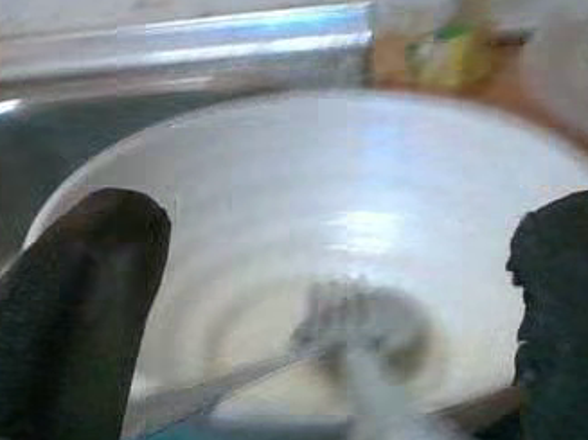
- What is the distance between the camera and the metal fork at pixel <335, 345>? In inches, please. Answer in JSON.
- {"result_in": 9.2}
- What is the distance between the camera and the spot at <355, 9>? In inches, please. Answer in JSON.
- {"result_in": 22.4}
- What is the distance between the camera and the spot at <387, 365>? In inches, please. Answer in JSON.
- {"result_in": 8.9}
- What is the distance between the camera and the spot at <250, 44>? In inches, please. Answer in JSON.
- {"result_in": 22.5}
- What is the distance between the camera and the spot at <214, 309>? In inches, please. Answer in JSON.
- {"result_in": 10.0}
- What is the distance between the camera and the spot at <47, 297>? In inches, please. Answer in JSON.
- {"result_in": 2.8}
